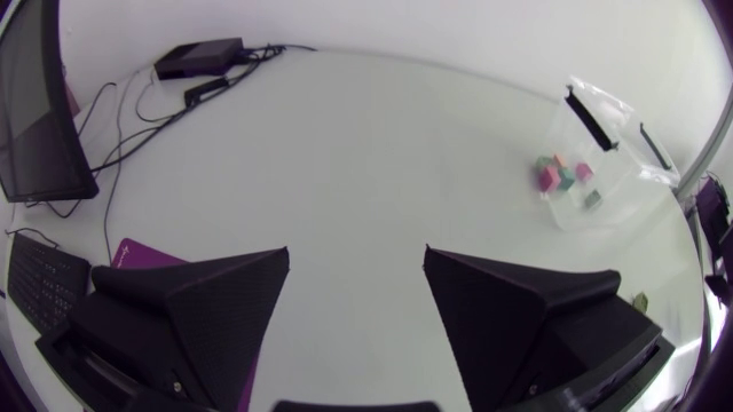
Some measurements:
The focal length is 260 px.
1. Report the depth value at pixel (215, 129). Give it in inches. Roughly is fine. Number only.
16
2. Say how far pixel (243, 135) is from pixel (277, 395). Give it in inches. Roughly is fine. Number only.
14
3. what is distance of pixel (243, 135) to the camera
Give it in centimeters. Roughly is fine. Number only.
39
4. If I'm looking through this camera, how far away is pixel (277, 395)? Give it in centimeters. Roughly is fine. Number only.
18
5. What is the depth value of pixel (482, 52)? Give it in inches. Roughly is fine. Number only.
21
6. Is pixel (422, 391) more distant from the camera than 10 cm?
yes
